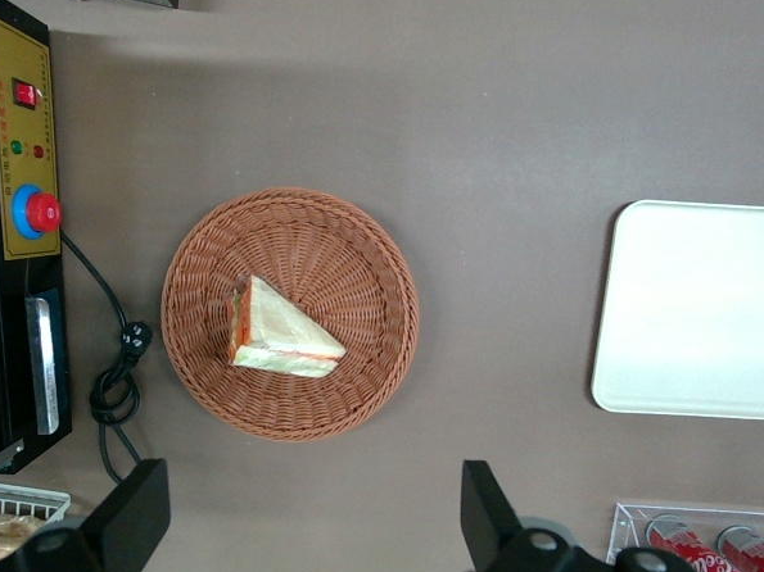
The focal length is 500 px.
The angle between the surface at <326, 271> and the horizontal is 2 degrees.
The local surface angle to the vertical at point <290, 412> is 39 degrees.
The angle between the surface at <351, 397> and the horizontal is 53 degrees.
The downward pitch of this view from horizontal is 82 degrees.
